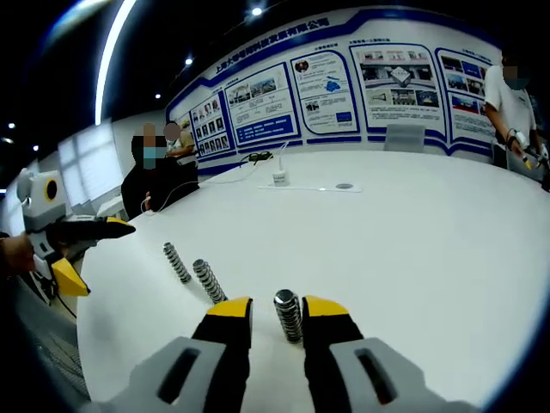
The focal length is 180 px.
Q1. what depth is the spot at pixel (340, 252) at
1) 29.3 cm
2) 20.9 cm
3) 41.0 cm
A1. 2)

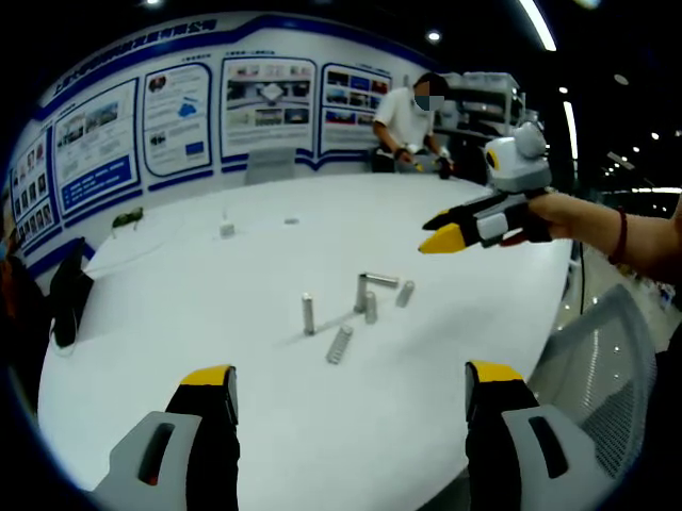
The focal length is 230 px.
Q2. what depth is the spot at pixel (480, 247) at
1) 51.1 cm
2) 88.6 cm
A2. 1)

